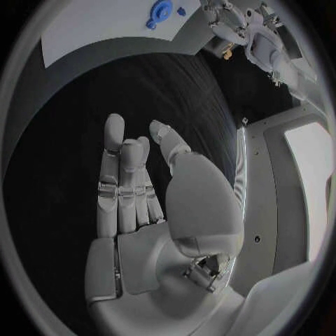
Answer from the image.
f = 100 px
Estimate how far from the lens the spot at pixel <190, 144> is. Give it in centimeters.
Approx. 82.3 cm

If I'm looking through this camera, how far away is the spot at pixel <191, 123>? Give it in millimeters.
Approx. 883 mm

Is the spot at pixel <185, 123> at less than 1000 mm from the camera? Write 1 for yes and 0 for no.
1

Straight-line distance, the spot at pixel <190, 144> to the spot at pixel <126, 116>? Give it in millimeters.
Approx. 559 mm

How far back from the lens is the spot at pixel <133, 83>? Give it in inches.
Approx. 22.3 in

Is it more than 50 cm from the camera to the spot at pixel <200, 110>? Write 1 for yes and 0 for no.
1

